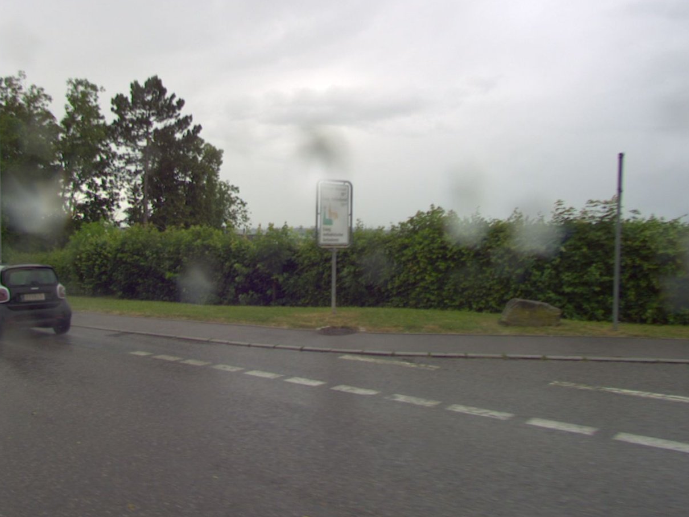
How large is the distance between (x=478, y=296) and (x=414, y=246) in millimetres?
1976

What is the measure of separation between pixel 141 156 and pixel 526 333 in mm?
46700

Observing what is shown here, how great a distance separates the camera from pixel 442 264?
47.0 feet

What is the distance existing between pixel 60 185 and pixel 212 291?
102 ft

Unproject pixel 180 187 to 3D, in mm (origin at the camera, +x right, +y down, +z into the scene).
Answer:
(-15914, -6742, 53364)

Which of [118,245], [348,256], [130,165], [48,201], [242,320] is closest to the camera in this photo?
[242,320]

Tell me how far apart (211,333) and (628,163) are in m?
7.74

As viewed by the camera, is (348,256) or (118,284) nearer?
(348,256)

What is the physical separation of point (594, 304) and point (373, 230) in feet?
19.4

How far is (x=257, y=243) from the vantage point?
60.5ft

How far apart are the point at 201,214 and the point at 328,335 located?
4626cm

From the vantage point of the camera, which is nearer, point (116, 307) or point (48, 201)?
point (116, 307)

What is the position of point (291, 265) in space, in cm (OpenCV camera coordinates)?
(-176, 21, 1858)

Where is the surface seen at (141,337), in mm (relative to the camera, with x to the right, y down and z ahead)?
(-3942, 1508, 10632)

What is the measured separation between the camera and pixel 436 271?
14.6 meters

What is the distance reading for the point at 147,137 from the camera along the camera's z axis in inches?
1985

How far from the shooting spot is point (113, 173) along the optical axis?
50.5 m

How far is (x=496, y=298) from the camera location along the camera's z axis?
13.9 m

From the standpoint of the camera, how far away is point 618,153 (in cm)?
1001

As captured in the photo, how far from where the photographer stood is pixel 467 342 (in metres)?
9.35

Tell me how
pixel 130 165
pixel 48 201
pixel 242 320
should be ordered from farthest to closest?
pixel 130 165
pixel 48 201
pixel 242 320

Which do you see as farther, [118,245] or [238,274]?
[118,245]

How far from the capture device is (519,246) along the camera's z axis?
43.9 feet
